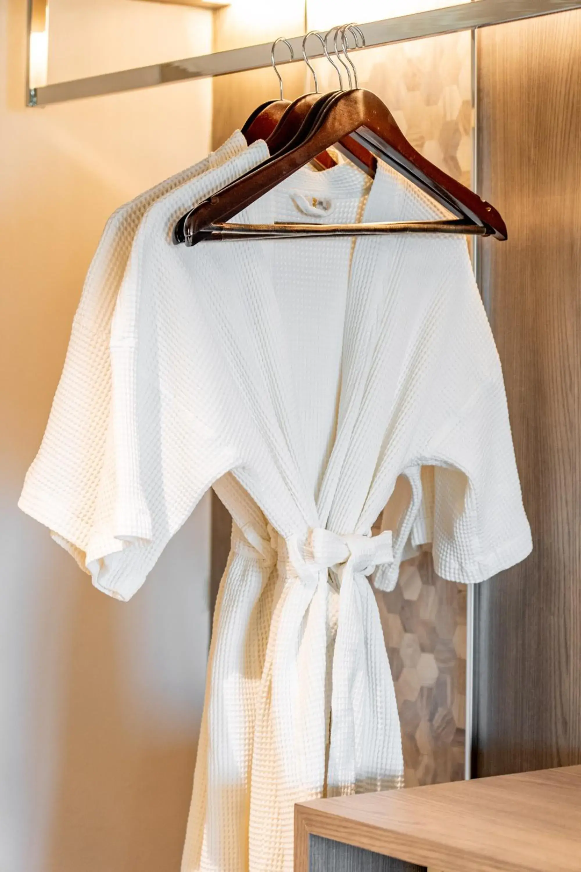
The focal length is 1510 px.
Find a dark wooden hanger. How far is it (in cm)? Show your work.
Pixel: (330, 133)
Edges: (189, 212), (489, 204)
Span in the image = sqrt((489 - 189)^2 + (212 - 204)^2) = 300 px
True span ≈ 39.4 cm
Distance from the camera = focal length * true span / span in the image = 1510 * 39.4 / 300 = 198.3 cm
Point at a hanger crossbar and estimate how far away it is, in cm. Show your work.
Pixel: (337, 229)
Edges: (186, 240), (483, 227)
Span in the image = sqrt((483 - 186)^2 + (240 - 227)^2) = 297 px
True span ≈ 40.0 cm
Distance from the camera = focal length * true span / span in the image = 1510 * 40.0 / 297 = 203.4 cm
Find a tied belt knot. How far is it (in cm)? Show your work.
Pixel: (331, 554)
Edges: (277, 557), (392, 550)
Span in the image = sqrt((392 - 277)^2 + (557 - 550)^2) = 115 px
True span ≈ 15.7 cm
Distance from the camera = focal length * true span / span in the image = 1510 * 15.7 / 115 = 206.1 cm
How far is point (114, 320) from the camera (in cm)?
188.2
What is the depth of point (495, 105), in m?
2.426
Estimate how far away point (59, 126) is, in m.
2.576
